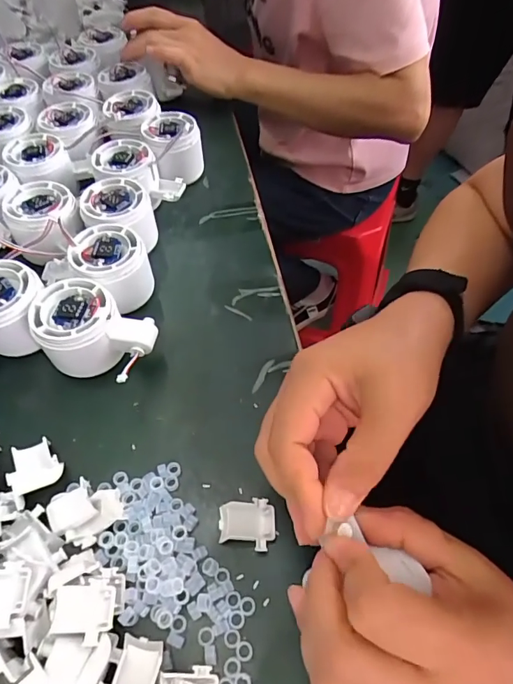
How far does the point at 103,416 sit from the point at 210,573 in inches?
5.11

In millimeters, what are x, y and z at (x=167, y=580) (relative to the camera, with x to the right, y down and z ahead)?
(-49, 133, 245)

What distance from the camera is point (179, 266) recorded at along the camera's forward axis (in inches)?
15.57

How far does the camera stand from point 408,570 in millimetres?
207

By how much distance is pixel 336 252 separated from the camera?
90.3cm

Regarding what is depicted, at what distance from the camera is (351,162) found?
72.9 cm

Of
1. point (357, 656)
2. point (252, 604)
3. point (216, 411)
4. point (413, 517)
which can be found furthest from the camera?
point (216, 411)

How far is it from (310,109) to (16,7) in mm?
491

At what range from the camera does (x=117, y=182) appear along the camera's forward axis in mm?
383

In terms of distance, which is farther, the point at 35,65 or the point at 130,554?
the point at 35,65

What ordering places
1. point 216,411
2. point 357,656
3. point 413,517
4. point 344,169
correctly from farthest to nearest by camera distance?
point 344,169 > point 216,411 > point 413,517 > point 357,656

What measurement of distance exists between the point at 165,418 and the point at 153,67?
1.295ft

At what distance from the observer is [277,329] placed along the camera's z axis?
13.78 inches

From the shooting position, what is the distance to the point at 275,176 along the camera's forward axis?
806 millimetres

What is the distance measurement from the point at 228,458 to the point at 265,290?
0.489 ft

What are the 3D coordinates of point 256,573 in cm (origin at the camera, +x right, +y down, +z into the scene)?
(0.0, 13.5, 25.6)

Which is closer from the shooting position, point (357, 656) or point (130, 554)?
point (357, 656)

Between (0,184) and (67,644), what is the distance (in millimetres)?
353

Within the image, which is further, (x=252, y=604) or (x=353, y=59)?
(x=353, y=59)

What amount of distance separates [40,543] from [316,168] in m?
0.687

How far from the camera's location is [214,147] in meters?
0.516

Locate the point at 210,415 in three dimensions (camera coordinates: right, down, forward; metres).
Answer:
(-0.032, 0.052, 0.315)

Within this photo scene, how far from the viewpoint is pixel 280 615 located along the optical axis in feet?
0.801
